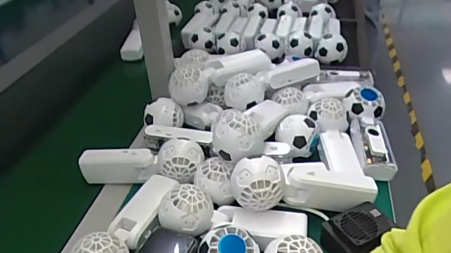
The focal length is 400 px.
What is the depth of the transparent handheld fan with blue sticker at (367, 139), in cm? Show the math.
Endpoints: (360, 85), (381, 181)
True span ≈ 14.2 cm
Span in the image = √((381 − 360)² + (181 − 85)²) = 98 px
Distance from the camera = focal length × true span ÷ span in the image = 400 × 14.2 ÷ 98 = 58.0 cm
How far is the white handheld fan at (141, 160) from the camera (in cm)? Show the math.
Endpoints: (78, 163), (204, 159)
True span ≈ 17.5 cm
Span in the image = √((204 − 78)² + (163 − 159)²) = 126 px
Distance from the camera = focal length × true span ÷ span in the image = 400 × 17.5 ÷ 126 = 55.6 cm
